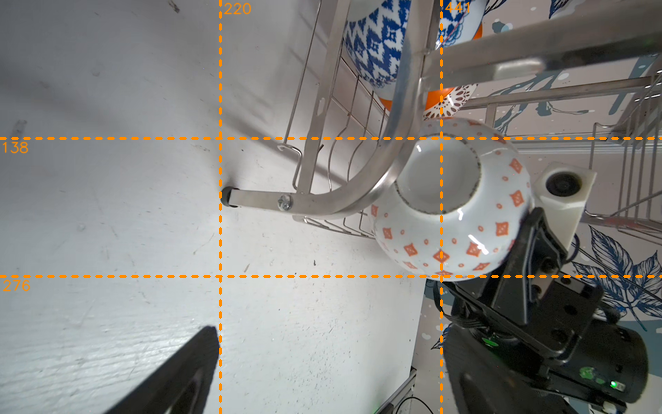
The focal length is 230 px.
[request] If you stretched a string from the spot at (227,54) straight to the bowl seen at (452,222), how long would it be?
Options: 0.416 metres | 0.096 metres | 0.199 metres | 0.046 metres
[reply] 0.199 metres
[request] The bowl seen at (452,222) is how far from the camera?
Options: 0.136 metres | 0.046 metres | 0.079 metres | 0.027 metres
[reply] 0.136 metres
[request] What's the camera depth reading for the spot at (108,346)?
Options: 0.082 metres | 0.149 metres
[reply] 0.149 metres
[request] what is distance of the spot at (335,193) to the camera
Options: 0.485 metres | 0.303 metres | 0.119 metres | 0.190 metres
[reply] 0.119 metres
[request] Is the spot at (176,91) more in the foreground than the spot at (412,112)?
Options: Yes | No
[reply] No
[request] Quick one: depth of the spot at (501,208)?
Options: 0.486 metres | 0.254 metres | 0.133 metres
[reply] 0.133 metres
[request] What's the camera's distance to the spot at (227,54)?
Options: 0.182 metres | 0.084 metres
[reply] 0.182 metres
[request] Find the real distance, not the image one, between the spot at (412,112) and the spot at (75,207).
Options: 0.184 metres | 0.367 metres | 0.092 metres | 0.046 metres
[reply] 0.184 metres
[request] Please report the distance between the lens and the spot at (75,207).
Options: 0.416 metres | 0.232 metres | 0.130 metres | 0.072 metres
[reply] 0.130 metres
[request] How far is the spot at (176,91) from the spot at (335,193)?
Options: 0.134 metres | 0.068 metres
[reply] 0.134 metres
